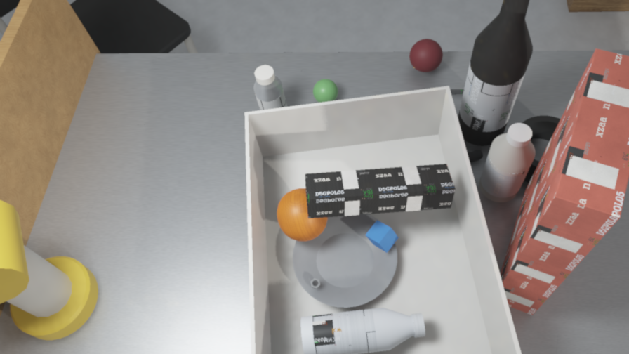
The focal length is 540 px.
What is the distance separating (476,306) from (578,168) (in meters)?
0.310

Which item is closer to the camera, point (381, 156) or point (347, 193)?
point (347, 193)

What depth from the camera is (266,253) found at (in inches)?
31.84

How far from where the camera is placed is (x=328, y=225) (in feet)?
2.666

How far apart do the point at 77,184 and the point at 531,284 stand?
71.5 centimetres

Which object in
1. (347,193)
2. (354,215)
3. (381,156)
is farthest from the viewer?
(381,156)

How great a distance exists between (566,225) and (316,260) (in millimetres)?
373

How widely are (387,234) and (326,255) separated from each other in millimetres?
101

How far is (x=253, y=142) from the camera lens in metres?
0.820

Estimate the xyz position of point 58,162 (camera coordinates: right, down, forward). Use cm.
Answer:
(-44.1, -2.5, 93.8)

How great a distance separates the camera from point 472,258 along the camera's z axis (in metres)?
0.752

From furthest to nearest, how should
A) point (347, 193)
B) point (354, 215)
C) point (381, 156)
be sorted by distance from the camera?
point (381, 156) → point (354, 215) → point (347, 193)

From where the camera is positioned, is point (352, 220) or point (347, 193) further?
point (352, 220)

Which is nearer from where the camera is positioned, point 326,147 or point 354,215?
point 354,215

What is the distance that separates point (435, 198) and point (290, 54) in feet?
1.444

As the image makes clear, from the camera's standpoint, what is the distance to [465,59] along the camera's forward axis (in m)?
0.963

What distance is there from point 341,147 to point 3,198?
0.520 m

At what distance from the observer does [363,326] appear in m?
0.691

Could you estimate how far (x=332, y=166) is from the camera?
2.875 ft

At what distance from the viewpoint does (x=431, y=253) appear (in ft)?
2.584

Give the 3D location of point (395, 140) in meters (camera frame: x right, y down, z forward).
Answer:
(0.132, -0.059, 0.889)

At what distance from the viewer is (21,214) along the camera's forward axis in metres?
0.850

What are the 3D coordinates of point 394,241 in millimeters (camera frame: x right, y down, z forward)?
(114, 91, 770)
